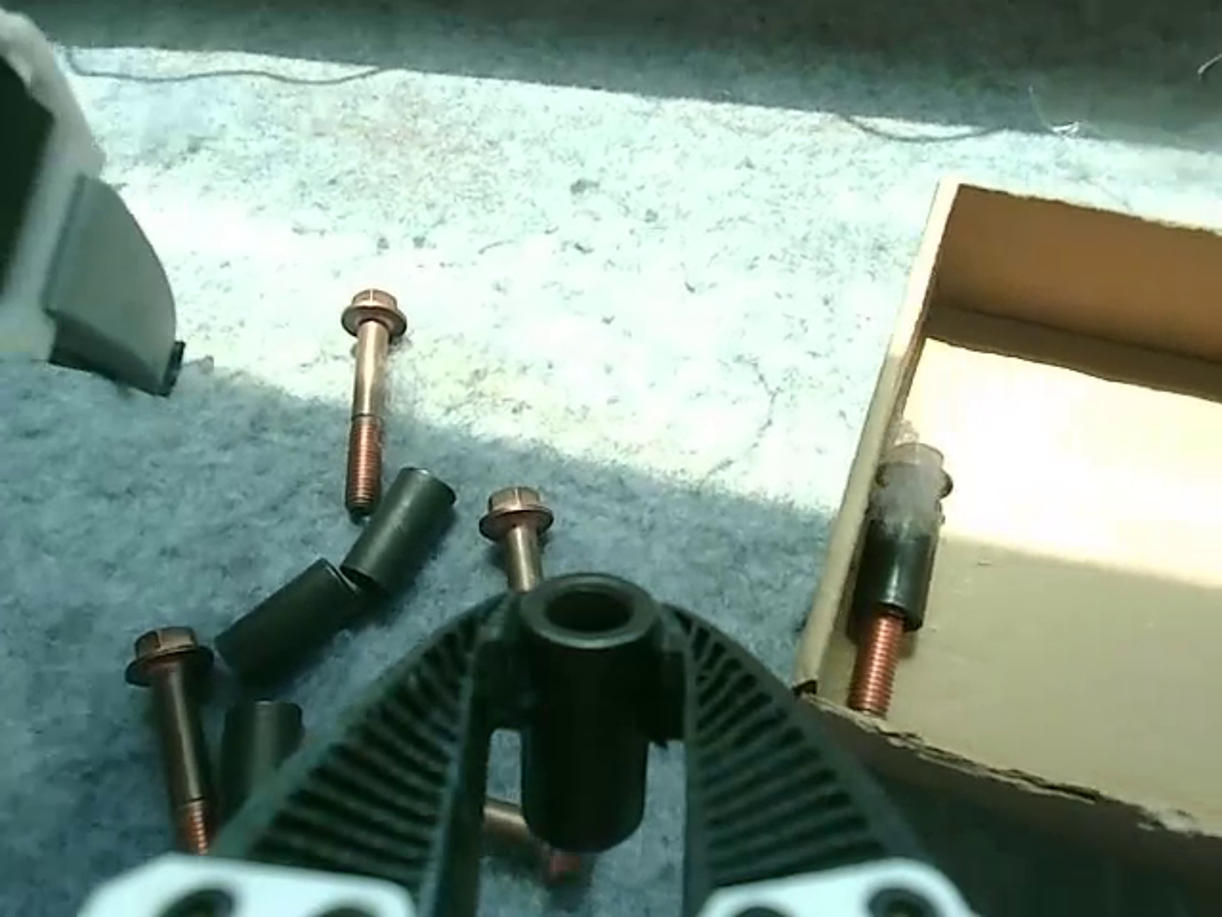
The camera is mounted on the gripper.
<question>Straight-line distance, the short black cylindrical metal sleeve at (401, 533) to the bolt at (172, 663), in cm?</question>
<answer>Approximately 6.5 cm.</answer>
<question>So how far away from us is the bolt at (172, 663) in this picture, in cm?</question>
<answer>22.1 cm from the camera.</answer>
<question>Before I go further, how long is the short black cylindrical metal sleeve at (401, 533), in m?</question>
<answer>It measures roughly 0.036 m.</answer>
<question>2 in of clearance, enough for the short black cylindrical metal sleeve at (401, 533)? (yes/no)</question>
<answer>Yes</answer>
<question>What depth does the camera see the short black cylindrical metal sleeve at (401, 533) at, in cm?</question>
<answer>I'd say 23.5 cm.</answer>
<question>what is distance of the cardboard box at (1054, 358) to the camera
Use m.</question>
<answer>Its depth is about 0.264 m.</answer>
